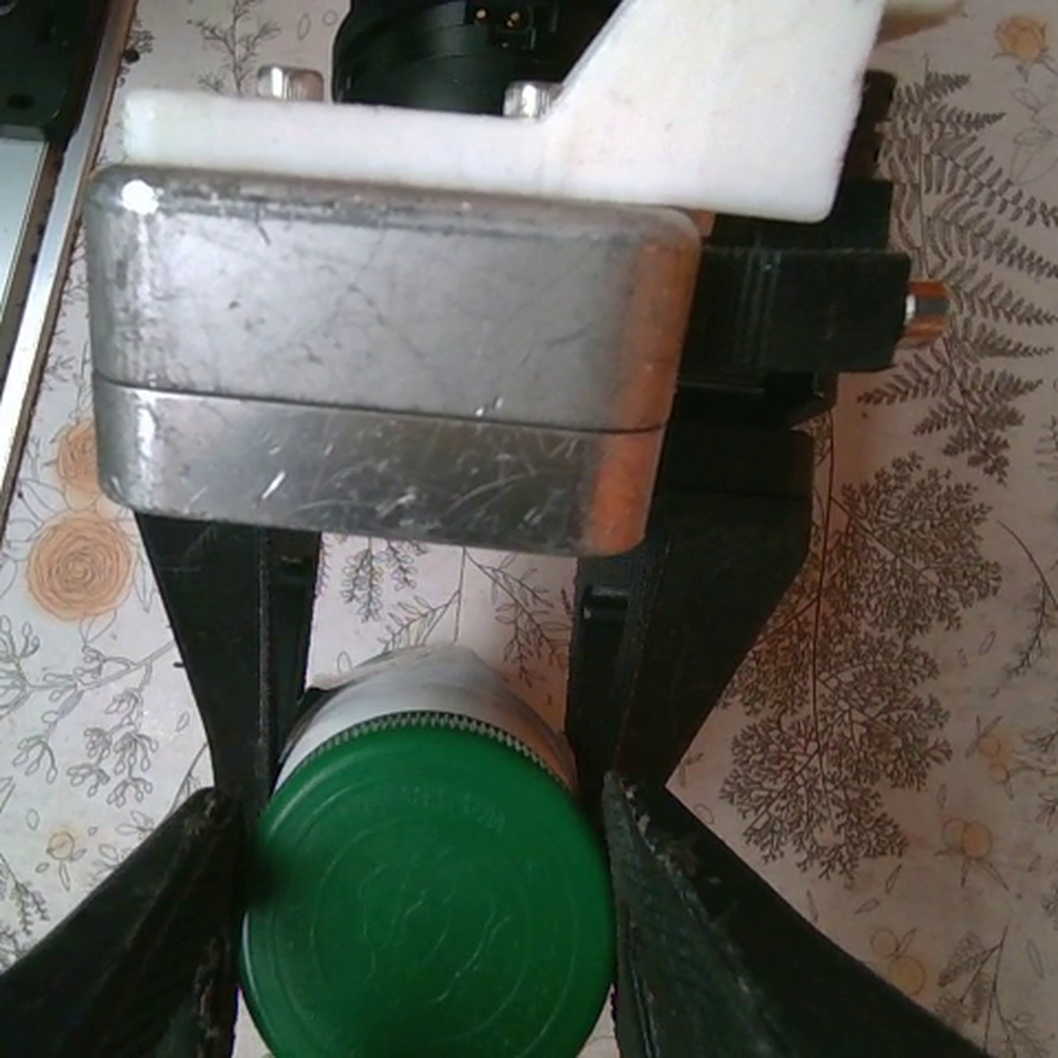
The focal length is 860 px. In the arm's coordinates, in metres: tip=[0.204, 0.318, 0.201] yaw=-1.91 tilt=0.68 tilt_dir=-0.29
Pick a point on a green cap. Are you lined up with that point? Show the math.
Green cap: at (430, 913)
Going straight down, the gripper lands at: (420, 824)
Error right in the image ≈ 0.002 m
Error up in the image ≈ -0.008 m
Image right, in the arm's axes = (cos(yaw), sin(yaw)) = (cos(-1.91), sin(-1.91)) = (-0.333, -0.943)
Image up, in the arm's axes = (-sin(yaw), cos(yaw)) = (0.943, -0.333)
Move = error right * image right + error up * image up = 0.002 * (-0.333, -0.943) + (-0.008) * (0.943, -0.333) = (-0.008, 0.001) m
Target = tip + move = (0.204, 0.318) + (-0.008, 0.001) = (0.196, 0.319) m
Distance to move = sqrt((-0.008)^2 + 0.001^2) = 0.008 m
Lined up (within 0.02 m)? 0.008 < 0.02, so yes
